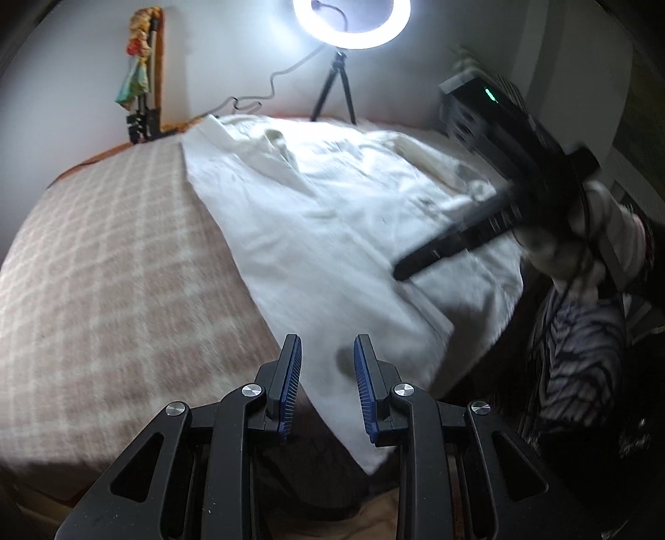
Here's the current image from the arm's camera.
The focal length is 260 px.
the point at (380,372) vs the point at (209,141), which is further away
the point at (209,141)
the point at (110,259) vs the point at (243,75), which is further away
the point at (243,75)
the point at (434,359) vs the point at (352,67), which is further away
the point at (352,67)
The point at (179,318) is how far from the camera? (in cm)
15.8 cm
